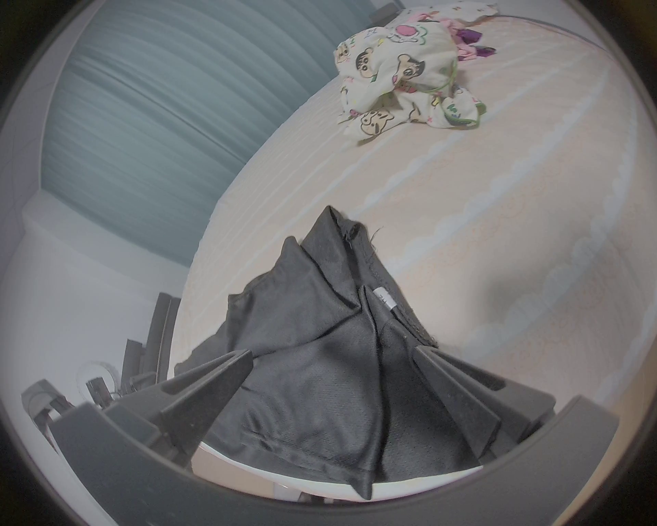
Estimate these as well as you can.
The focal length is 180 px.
which is deeper point (295, 335) or point (255, 211) Answer: point (255, 211)
does the camera sit more than 6.7 centimetres from point (294, 307) Answer: Yes.
What is the depth value of point (344, 312), in centimetres? Round it. Just the number. Answer: 12
How far back from the lens is point (399, 328), in centimetres? Round it. Just the number. Answer: 10
What distance separates point (342, 139) from the camera, in centimetres? Round it. Just the number. Answer: 28
I'd like the distance from the camera to point (267, 215). Measure in centimetres. Round it. Just the number. Answer: 34
